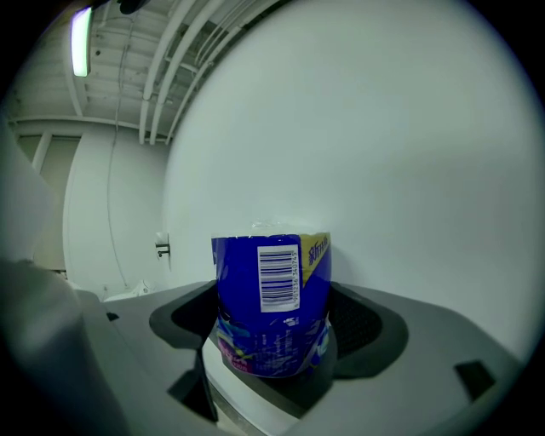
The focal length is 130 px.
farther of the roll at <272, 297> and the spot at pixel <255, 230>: The spot at pixel <255, 230>
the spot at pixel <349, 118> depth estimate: 11.5 centimetres
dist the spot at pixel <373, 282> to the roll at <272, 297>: 11.4 centimetres
